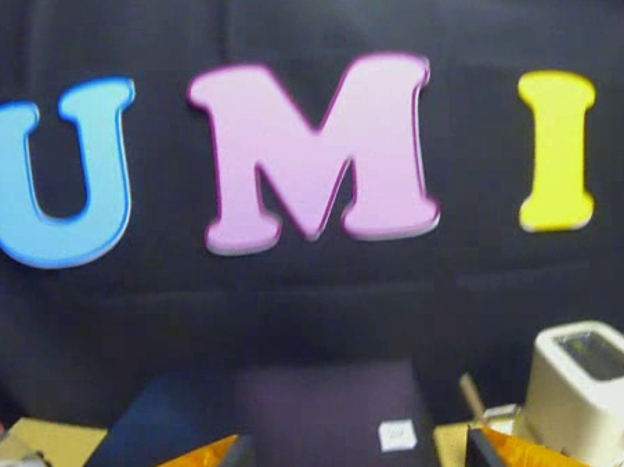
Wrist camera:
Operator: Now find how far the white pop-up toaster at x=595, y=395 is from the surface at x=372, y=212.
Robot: I get 439 millimetres.
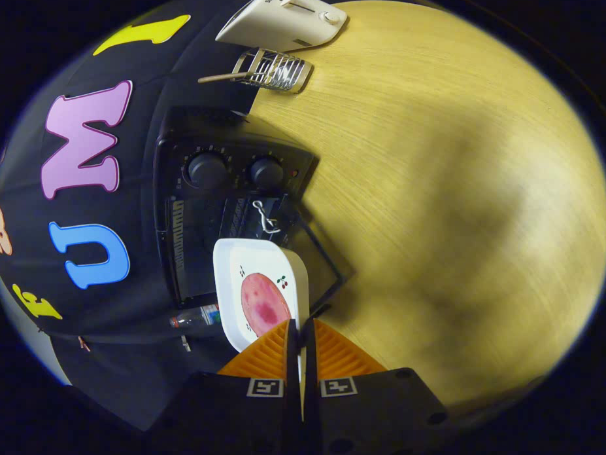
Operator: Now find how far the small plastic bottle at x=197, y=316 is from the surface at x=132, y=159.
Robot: I get 491 millimetres.
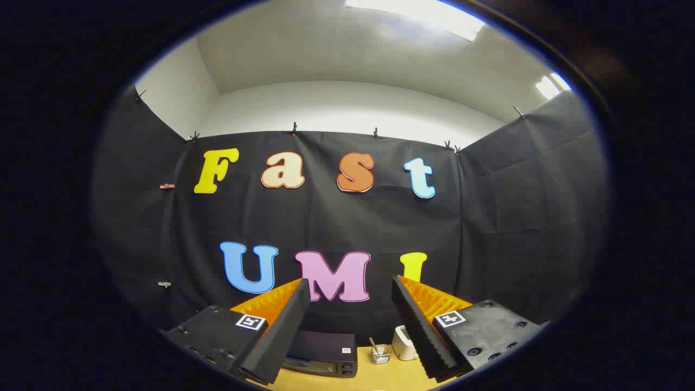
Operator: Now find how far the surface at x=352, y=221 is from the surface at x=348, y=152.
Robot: I get 471 millimetres.
